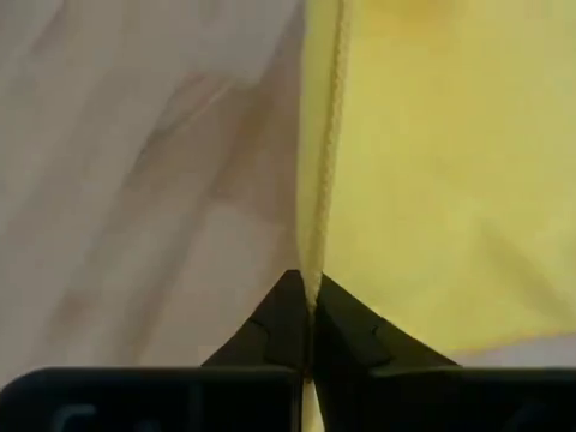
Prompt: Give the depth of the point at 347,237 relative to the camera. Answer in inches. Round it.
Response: 9

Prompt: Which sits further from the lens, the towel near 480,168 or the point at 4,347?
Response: towel near 480,168

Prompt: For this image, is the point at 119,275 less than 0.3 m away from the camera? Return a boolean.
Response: True

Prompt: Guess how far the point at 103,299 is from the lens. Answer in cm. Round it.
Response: 20

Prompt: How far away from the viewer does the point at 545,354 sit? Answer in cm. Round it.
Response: 22

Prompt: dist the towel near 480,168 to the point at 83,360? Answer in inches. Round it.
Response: 10

